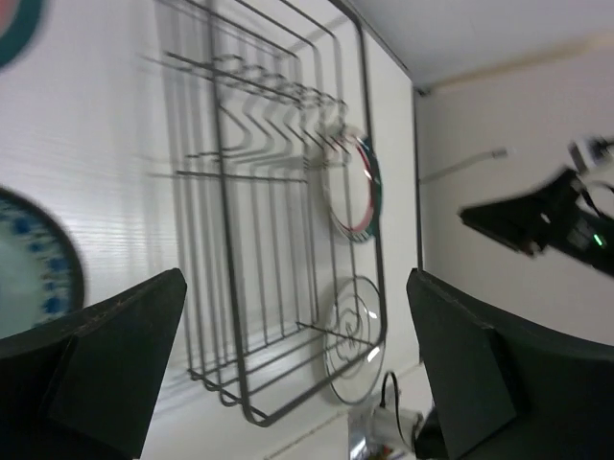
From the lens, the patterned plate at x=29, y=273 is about 26 cm away.
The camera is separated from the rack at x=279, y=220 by 48 cm.
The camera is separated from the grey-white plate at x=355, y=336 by 63 cm.
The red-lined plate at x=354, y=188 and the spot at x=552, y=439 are 60 cm apart.
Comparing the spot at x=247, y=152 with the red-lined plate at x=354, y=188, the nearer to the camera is the spot at x=247, y=152.
